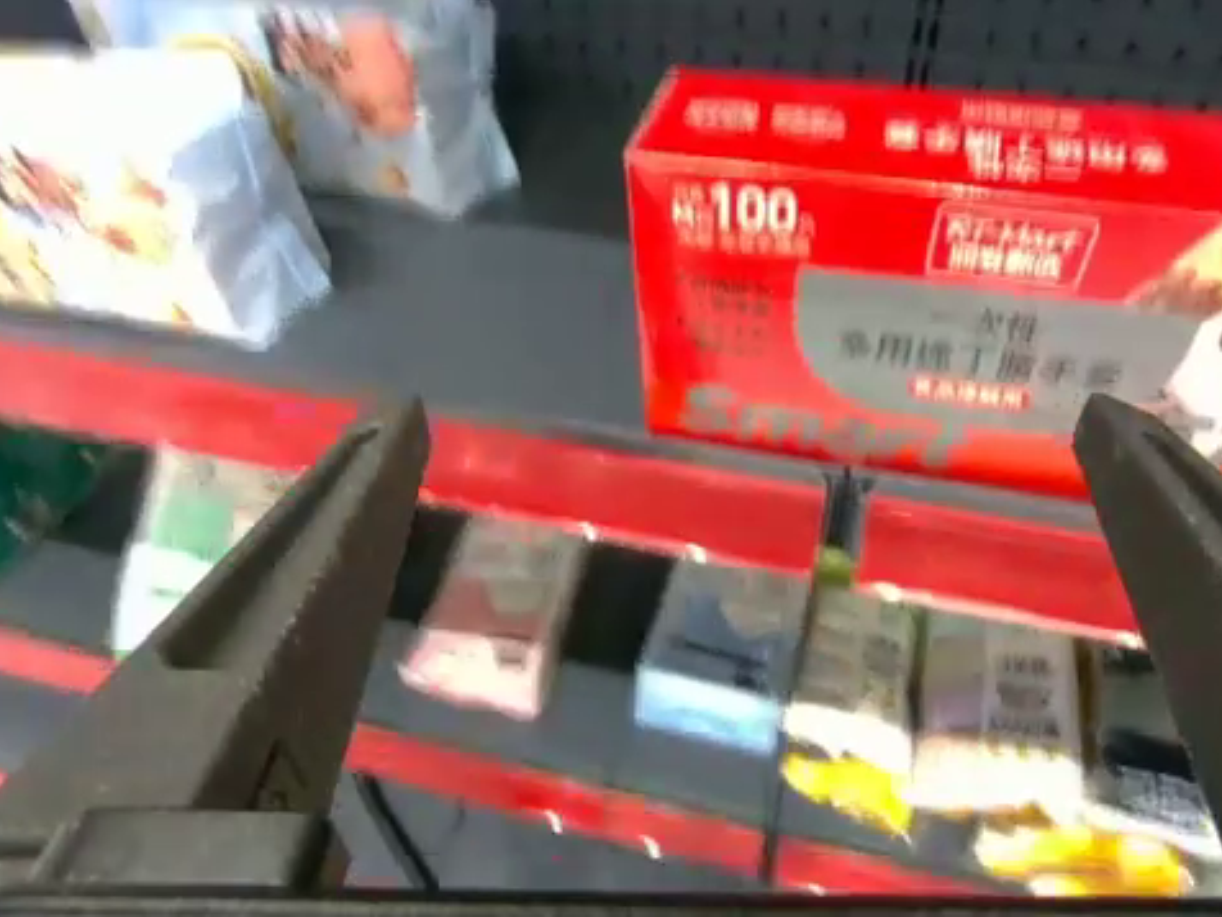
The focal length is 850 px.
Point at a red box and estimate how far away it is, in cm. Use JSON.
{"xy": [933, 260], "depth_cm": 25.3}
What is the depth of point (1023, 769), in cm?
57.3
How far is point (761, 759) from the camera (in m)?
0.656
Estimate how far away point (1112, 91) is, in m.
0.458
